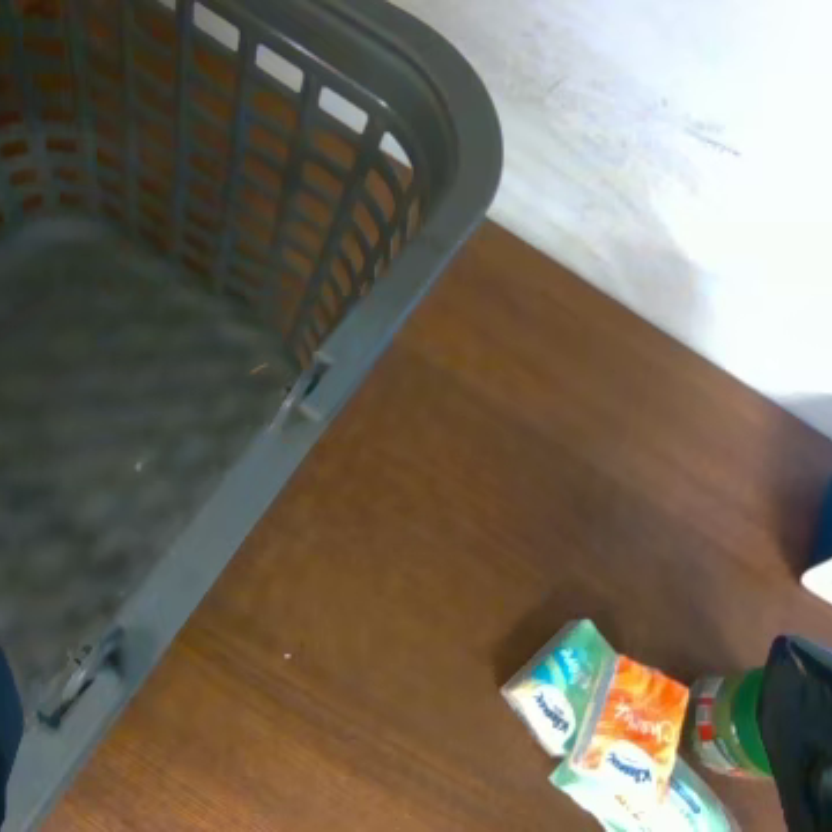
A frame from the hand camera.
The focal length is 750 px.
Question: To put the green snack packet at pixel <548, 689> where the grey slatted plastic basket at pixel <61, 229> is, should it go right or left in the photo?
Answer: left

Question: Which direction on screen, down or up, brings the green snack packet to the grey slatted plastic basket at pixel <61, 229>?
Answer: up

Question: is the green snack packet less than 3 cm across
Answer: nope

